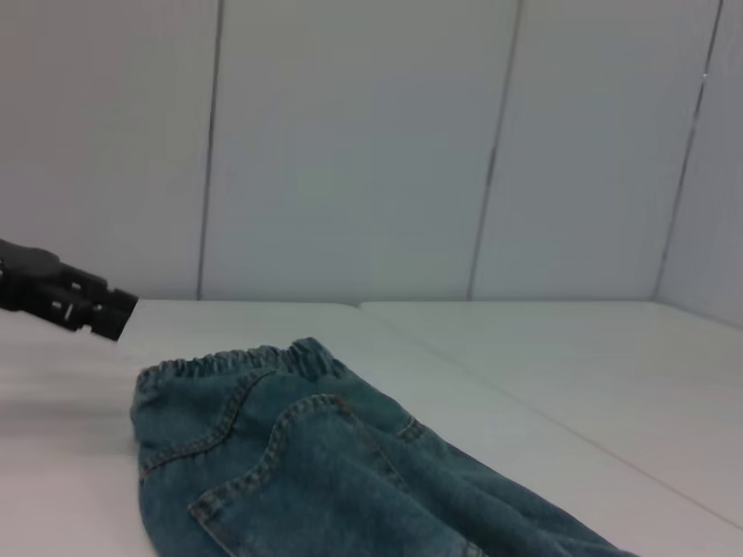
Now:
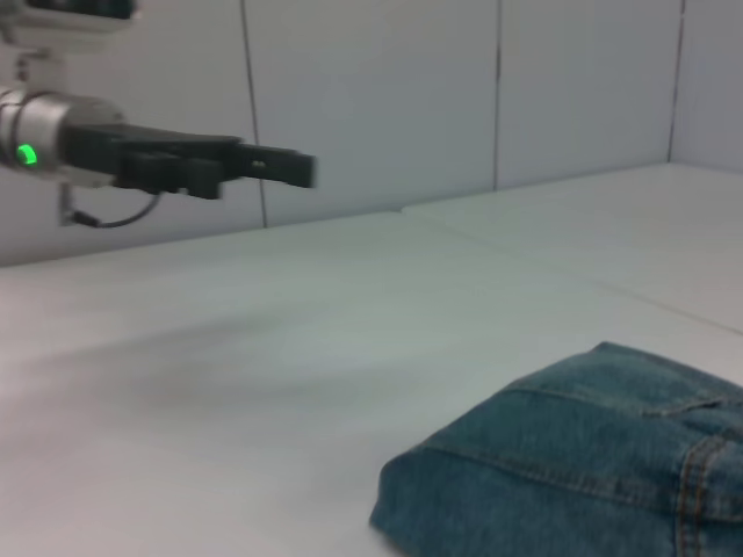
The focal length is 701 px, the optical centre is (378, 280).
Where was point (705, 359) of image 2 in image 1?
out of view
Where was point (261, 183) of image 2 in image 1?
[201, 249]
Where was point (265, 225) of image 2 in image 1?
[198, 297]
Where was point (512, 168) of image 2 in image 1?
[490, 279]
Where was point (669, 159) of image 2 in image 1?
[654, 298]
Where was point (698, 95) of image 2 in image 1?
[695, 235]
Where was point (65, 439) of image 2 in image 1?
out of view
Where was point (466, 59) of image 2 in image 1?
[457, 153]
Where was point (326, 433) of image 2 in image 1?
out of view
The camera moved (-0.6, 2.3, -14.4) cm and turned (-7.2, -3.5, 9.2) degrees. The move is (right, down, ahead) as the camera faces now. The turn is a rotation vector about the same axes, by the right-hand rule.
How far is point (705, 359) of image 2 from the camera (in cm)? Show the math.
In image 1: out of view, so can't triangulate
Depth by eye ~ 52.9 cm
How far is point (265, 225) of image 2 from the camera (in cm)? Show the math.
In image 1: (198, 297)
Lens distortion: small
With the camera's turn undone = (198, 297) rotated by (7.2, 3.5, -9.2) degrees = (240, 234)
Parallax in x = 240 - 265 = -25 px
Pixels from centre = 240 - 378 = -138 px
Depth = (focal length * move right - pixels from centre * move ahead) / parallax = (701 * (-0.6) - (-138) * (-14.4)) / (-25) = (-420.6 - 1987.2) / (-25) = -2407.8 / (-25) = 96.3 cm
